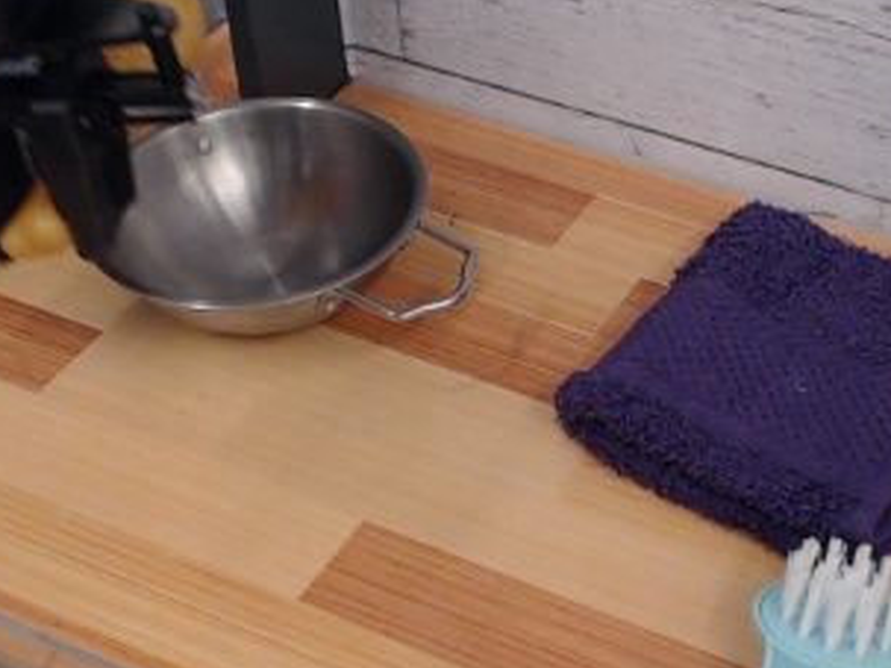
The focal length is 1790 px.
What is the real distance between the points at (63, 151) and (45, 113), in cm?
1.1
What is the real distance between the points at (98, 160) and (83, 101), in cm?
1.6
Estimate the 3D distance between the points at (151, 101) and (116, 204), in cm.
4.7
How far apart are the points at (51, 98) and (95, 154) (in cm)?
1.8
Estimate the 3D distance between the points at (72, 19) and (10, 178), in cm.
6.4
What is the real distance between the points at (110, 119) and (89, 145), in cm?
0.9
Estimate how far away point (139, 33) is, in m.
0.43
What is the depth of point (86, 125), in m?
0.45
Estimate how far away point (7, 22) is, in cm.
43.0
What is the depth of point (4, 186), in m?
0.48
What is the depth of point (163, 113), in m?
0.45
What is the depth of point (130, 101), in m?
0.45
